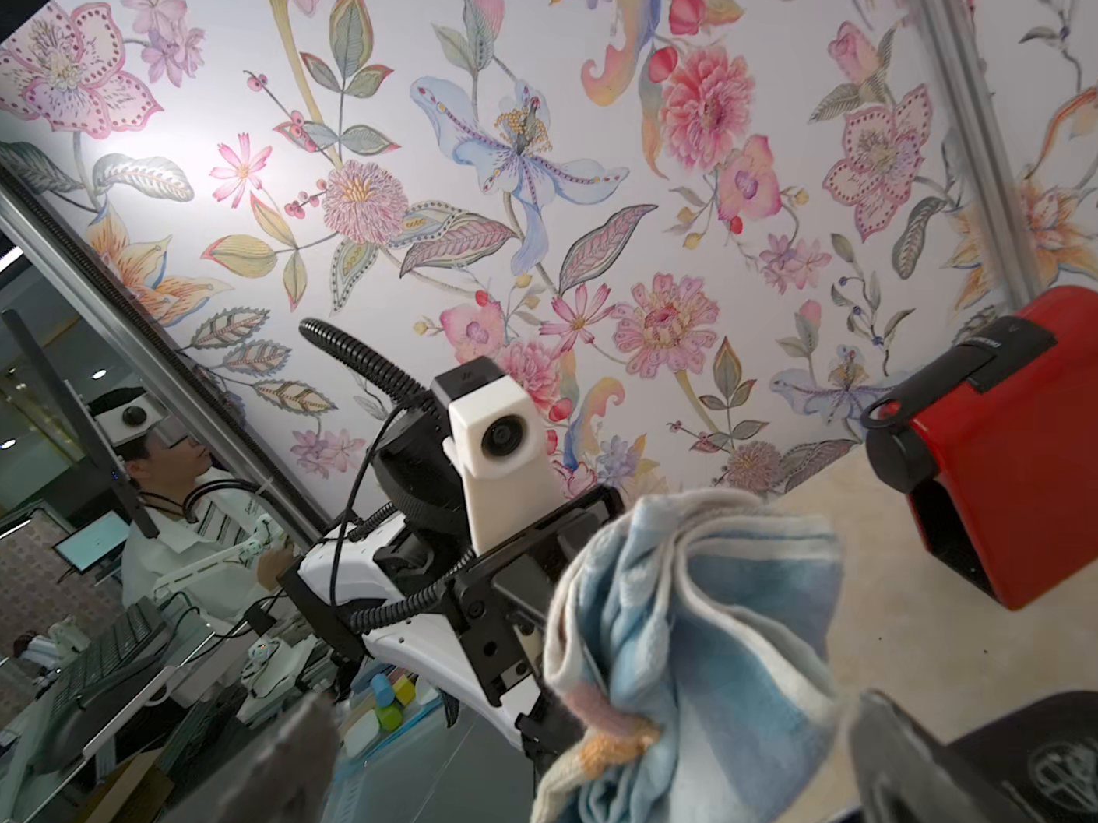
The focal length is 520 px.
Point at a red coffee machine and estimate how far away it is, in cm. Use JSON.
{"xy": [1022, 441], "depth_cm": 43.1}
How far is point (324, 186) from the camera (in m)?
0.641
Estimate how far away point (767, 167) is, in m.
0.696
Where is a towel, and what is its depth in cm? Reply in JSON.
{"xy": [690, 617], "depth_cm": 15.0}
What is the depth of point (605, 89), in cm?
64.7
